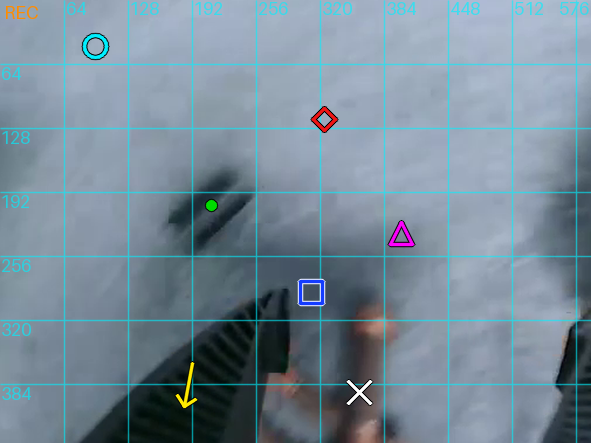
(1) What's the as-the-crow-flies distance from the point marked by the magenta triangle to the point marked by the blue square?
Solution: 4.3cm
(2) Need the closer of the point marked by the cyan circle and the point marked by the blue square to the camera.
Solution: The point marked by the blue square
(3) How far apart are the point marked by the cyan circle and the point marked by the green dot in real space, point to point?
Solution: 12.0cm
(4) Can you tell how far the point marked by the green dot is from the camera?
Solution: 23.0cm
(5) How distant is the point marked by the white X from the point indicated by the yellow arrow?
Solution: 10.9cm
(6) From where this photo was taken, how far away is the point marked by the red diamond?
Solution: 23.8cm
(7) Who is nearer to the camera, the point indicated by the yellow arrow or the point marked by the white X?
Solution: The point indicated by the yellow arrow
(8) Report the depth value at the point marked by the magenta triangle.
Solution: 21.0cm
